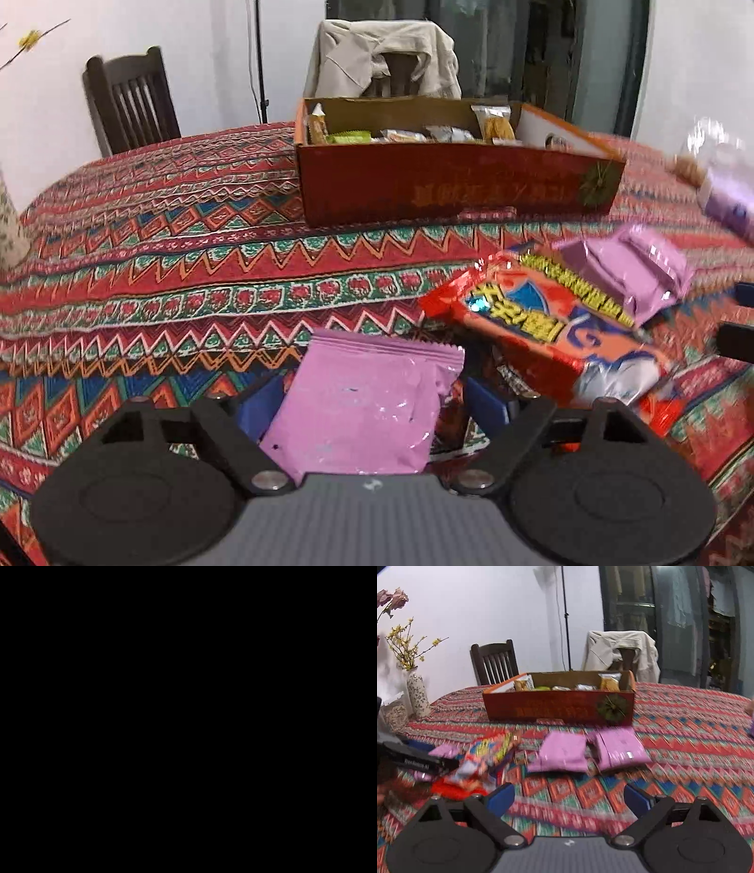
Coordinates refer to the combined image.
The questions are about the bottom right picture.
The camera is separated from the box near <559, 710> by 36cm.
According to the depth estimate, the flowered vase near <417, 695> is 51cm from the camera.
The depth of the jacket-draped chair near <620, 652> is 121cm.
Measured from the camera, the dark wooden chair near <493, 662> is 107cm away.
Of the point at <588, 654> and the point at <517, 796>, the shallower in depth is the point at <517, 796>.
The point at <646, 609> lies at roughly 169cm from the camera.
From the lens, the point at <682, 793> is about 17cm away.
